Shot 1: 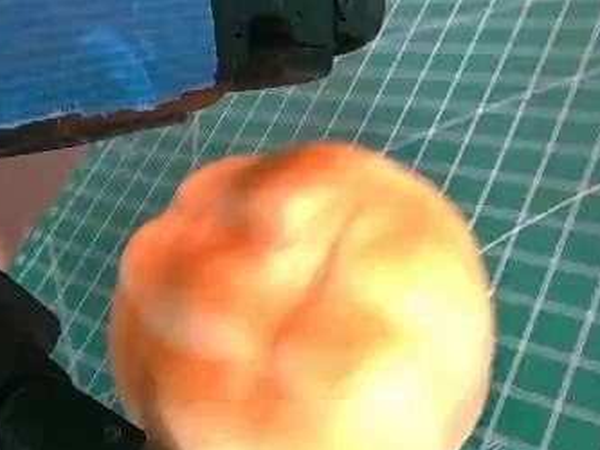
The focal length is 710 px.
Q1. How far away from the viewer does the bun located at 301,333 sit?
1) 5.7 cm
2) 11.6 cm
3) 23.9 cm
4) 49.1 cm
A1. 2)

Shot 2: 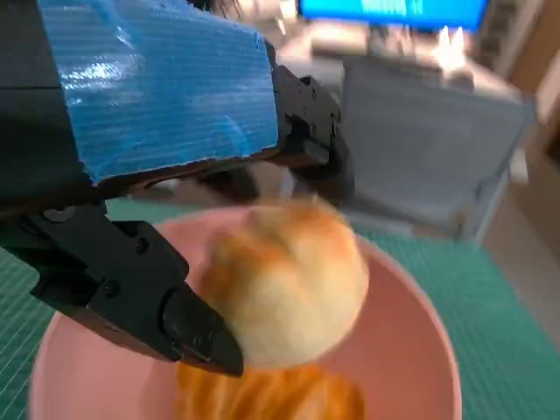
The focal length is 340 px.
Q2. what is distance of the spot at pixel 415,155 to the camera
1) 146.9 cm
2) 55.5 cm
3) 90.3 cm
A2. 3)

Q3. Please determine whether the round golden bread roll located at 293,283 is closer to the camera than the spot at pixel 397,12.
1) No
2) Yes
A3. 2)

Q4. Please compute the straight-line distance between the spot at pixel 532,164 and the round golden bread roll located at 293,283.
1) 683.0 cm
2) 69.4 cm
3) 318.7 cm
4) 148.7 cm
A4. 3)

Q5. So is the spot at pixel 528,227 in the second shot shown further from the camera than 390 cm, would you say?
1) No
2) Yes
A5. 1)

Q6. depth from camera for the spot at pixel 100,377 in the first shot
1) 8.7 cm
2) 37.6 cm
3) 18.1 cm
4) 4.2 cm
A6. 3)

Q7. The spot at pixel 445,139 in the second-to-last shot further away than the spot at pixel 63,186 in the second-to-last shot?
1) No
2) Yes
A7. 1)

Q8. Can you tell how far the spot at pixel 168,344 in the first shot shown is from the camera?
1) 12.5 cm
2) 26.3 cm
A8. 1)

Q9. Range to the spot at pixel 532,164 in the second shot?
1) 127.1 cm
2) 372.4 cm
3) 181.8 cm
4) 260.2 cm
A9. 4)

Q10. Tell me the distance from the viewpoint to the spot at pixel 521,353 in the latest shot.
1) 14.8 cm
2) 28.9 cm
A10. 2)

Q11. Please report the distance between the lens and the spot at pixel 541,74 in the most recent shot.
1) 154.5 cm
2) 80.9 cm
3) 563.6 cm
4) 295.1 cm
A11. 4)

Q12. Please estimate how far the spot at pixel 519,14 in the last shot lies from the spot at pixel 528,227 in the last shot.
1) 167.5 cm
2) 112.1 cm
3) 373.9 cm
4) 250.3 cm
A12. 4)

